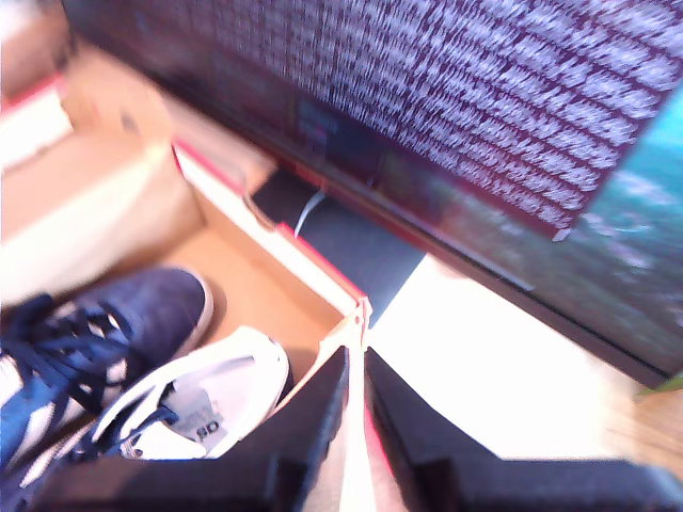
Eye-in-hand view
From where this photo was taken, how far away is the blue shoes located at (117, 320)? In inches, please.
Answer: Approx. 14.1 inches
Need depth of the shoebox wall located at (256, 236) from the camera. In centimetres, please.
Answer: Approx. 38.5 centimetres
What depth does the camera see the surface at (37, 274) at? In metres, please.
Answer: Approx. 0.363 metres
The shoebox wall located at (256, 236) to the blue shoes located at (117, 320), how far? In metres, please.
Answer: Approx. 0.118 metres
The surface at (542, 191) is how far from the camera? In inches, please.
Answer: Approx. 10.5 inches
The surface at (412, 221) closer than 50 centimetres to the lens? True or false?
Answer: True
